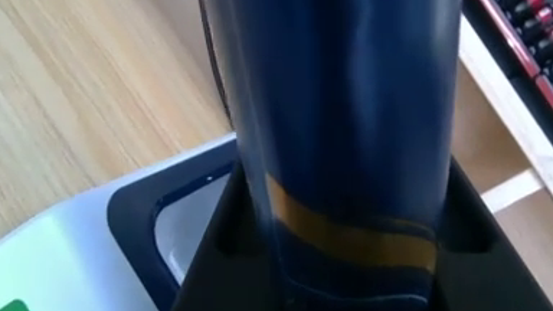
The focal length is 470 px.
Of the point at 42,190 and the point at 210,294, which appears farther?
the point at 42,190

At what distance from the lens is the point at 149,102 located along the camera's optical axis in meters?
0.27

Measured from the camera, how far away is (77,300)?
10.2cm

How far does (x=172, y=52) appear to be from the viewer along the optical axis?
1.043 feet

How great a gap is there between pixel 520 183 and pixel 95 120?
0.28 meters

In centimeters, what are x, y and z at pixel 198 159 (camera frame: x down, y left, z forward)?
(0.1, 2.5, 15.1)

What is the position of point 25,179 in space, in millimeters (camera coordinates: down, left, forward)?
(9, 91, 176)

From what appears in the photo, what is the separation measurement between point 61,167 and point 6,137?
0.02m

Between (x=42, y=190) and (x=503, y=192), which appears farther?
(x=503, y=192)

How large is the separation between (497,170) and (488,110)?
0.05 metres

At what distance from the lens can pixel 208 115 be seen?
308 millimetres

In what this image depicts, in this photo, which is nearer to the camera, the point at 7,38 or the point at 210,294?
the point at 210,294

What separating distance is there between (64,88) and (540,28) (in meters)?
1.64

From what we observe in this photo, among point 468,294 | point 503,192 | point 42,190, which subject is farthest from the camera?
point 503,192

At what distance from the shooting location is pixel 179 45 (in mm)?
331

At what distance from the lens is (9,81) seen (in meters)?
0.20

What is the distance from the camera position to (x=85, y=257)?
107 millimetres

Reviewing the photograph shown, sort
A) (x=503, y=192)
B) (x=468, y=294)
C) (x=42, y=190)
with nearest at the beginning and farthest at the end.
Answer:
(x=468, y=294) < (x=42, y=190) < (x=503, y=192)

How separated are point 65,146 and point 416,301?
0.17 metres

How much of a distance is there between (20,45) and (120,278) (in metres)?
0.15

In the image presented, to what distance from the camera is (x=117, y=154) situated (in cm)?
22.1

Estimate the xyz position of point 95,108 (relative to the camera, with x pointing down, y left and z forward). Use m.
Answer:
(-0.022, 0.085, 0.227)

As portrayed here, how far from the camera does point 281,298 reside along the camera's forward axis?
0.07 metres
